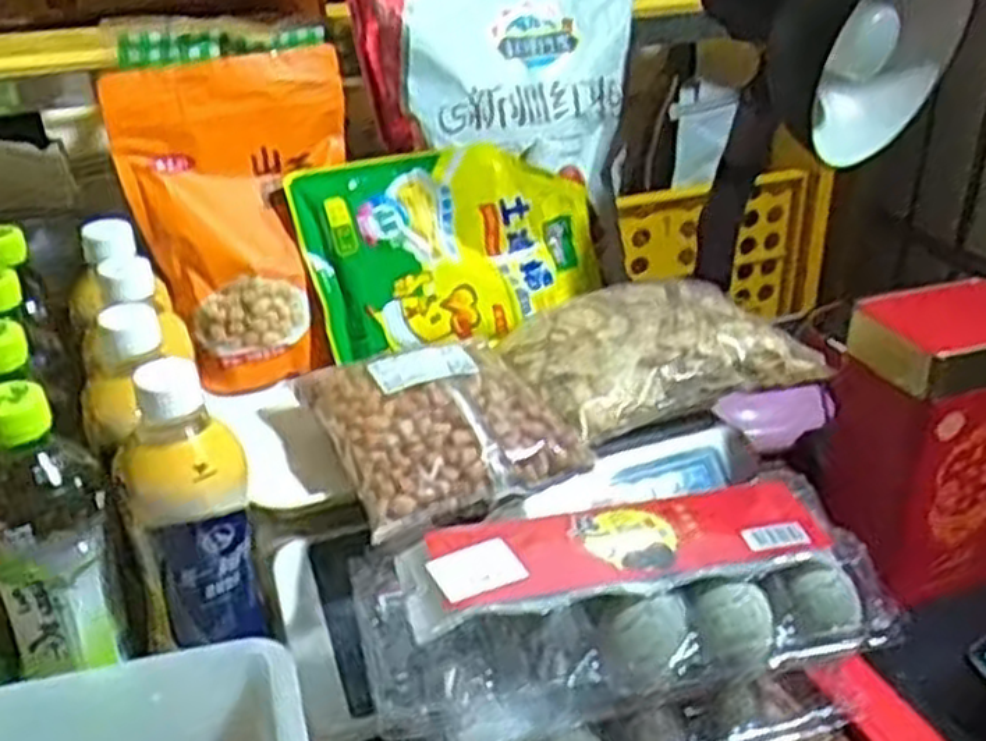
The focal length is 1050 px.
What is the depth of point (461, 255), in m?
0.708
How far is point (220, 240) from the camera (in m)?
0.663
